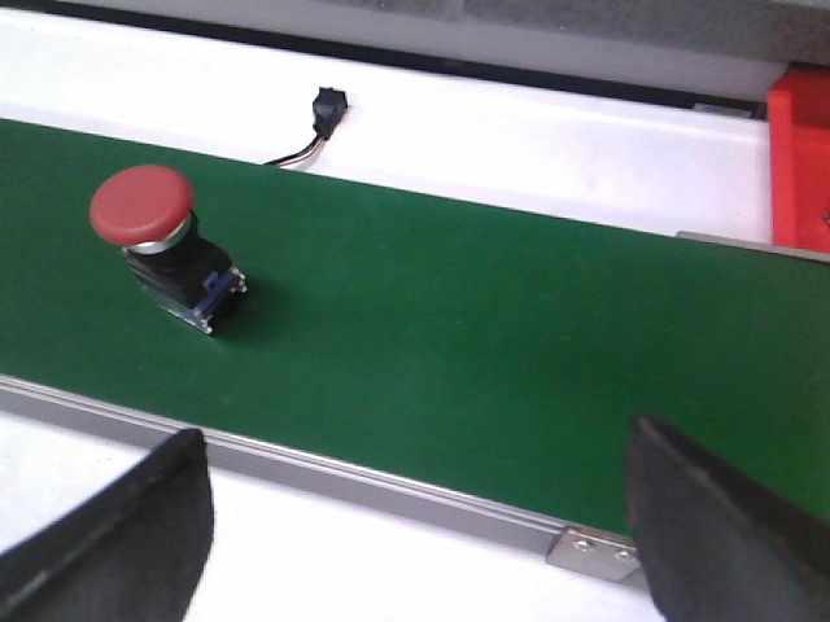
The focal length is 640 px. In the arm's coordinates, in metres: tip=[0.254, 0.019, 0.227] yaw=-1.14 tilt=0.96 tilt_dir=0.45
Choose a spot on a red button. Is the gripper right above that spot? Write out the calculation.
Red button: pixel (139, 206)
Going straight down, the gripper lands at: (438, 605)
Offset right in the picture ≈ -0.103 m
Offset up in the picture ≈ 0.120 m
Picture right, in the arm's axes = (cos(yaw), sin(yaw)) = (cos(-1.14), sin(-1.14)) = (0.418, -0.909)
Picture up, in the arm's axes = (-sin(yaw), cos(yaw)) = (0.909, 0.418)
Move = offset right · picture right + offset up · picture up = -0.103 · (0.418, -0.909) + 0.120 · (0.909, 0.418) = (0.066, 0.144) m
Target = tip + move = (0.254, 0.019) + (0.066, 0.144) = (0.320, 0.163) m
Length of the move = √(0.066² + 0.144²) = 0.158 m
Lined up (within 0.02 m)? 0.158 ≥ 0.02, so no
